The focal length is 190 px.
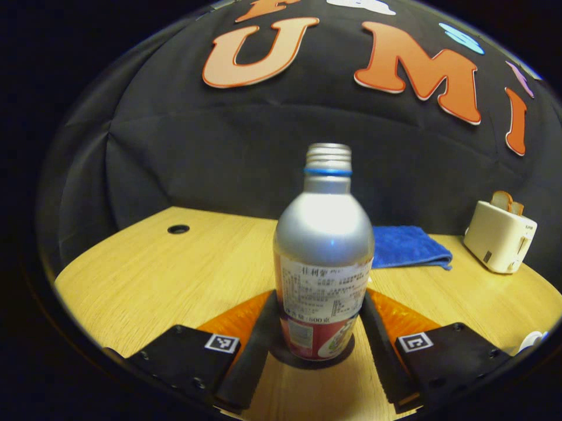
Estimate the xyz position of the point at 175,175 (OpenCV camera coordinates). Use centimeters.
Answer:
(-28.9, -10.6, 44.3)

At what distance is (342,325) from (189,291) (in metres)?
0.205

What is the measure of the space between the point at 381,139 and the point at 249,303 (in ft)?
1.295

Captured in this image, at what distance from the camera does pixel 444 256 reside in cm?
26.2

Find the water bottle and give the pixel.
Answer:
(322, 257)

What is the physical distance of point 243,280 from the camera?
0.249 m

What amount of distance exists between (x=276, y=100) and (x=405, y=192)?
1.220ft

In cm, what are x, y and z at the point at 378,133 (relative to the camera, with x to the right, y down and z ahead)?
(19.4, -18.6, 31.9)

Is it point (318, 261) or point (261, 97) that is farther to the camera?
point (261, 97)

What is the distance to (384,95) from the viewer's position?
0.275 m

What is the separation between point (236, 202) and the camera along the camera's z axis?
1.464 feet

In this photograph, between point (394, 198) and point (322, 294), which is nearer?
point (322, 294)

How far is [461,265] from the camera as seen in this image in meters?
0.255

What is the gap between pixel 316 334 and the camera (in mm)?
98

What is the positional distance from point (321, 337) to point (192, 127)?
497 mm

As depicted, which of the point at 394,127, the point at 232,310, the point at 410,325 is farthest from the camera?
the point at 394,127

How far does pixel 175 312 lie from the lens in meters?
0.170

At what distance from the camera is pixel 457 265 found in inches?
10.30
